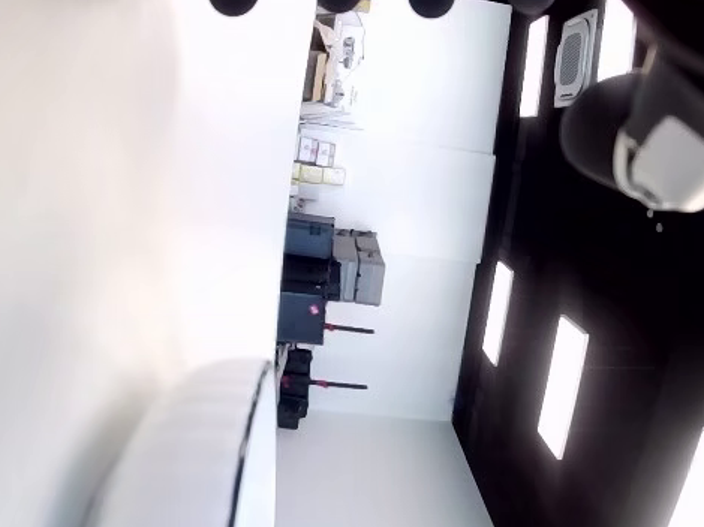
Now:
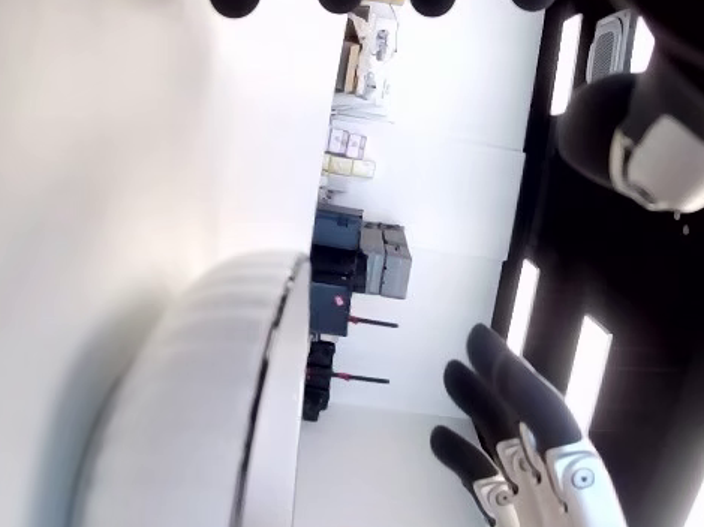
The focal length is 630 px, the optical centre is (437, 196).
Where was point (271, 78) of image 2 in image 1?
[232, 132]
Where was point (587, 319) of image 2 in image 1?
[563, 320]
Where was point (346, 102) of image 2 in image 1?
[315, 111]
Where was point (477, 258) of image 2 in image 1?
[450, 261]
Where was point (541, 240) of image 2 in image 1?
[514, 242]
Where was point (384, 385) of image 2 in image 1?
[362, 391]
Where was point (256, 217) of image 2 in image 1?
[224, 271]
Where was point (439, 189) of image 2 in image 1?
[410, 194]
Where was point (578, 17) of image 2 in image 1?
[545, 19]
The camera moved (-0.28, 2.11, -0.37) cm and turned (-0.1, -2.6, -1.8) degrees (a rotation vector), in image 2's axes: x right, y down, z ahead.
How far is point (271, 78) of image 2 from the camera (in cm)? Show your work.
Match in image 1: (232, 132)
Lens distortion: too large to triangulate
Depth by eye ~ 26.5 cm
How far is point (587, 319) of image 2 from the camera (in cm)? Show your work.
Match in image 1: (563, 320)
Lens distortion: small
Corrected for the turn = (563, 320) rotated by (0.1, 2.6, 1.8) degrees = (589, 324)
Disparity in y = 324 - 319 = 5 px, too small to triangulate
Depth by eye ~ 289.8 cm
